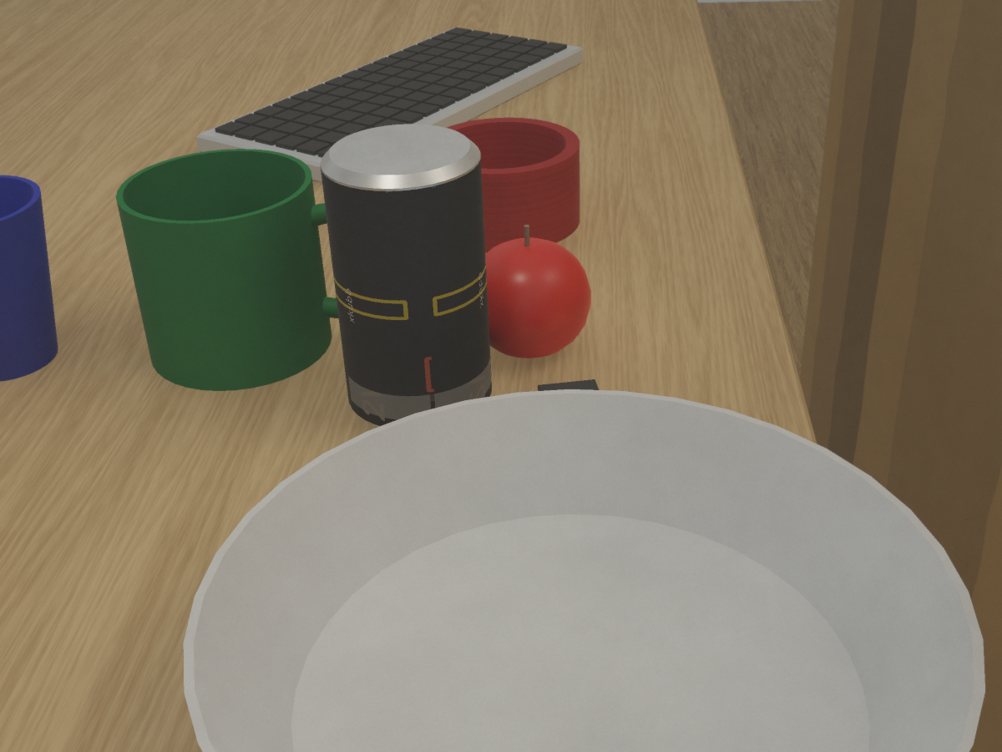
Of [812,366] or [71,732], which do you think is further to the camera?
[812,366]

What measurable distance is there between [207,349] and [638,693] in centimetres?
27.2

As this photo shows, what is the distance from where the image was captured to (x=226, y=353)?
0.565 meters

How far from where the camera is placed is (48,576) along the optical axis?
0.464 m

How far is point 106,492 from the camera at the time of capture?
510 mm

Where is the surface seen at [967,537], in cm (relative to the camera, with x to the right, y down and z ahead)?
(36.9, 12.8, 96.2)

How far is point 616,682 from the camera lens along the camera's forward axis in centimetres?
40.1

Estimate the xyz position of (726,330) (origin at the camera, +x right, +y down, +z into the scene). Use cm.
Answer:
(11.3, -2.3, 60.7)

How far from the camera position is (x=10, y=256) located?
0.559m

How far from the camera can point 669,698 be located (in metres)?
0.395

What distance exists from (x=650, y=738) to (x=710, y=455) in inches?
4.80

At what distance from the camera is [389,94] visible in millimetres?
890

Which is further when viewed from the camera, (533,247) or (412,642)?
(533,247)

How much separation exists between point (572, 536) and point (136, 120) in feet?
1.948

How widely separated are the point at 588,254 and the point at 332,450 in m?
0.279

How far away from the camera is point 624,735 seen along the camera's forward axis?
15.03 inches

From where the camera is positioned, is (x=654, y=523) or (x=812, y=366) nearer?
(x=654, y=523)
